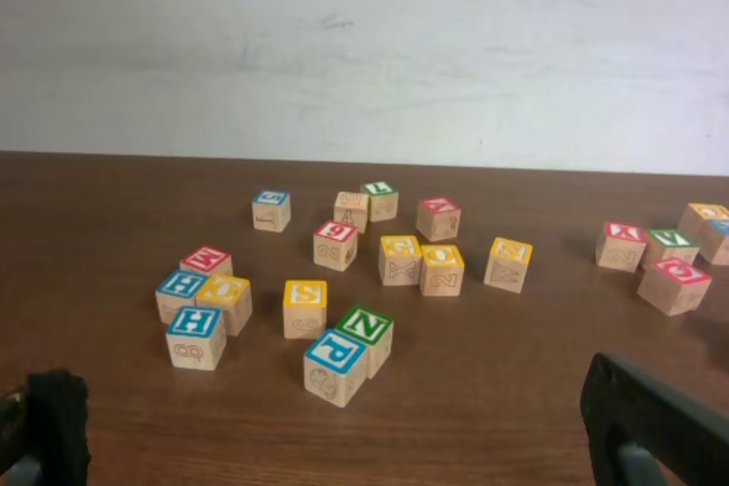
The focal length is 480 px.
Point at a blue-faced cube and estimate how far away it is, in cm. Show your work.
Location: (196, 340)
Opposite edges: (196, 308), (196, 368)
Size in the image = 368 − 308 = 60 px
True size ≈ 3.9 cm
Depth = focal length × true size / size in the image = 480 × 3.9 / 60 = 31.2 cm
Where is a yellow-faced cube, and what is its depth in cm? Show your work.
Location: (510, 256)
Opposite edges: (502, 288), (514, 240)
Size in the image = √((514 − 502)² + (288 − 240)²) = 49 px
True size ≈ 4.1 cm
Depth = focal length × true size / size in the image = 480 × 4.1 / 49 = 40.2 cm
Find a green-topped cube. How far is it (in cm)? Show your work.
Location: (366, 325)
Opposite edges: (353, 306), (386, 358)
Size in the image = √((386 − 353)² + (358 − 306)²) = 62 px
True size ≈ 4.0 cm
Depth = focal length × true size / size in the image = 480 × 4.0 / 62 = 31.0 cm
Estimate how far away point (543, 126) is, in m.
0.581
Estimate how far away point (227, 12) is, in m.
0.549
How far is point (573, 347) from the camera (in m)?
0.336
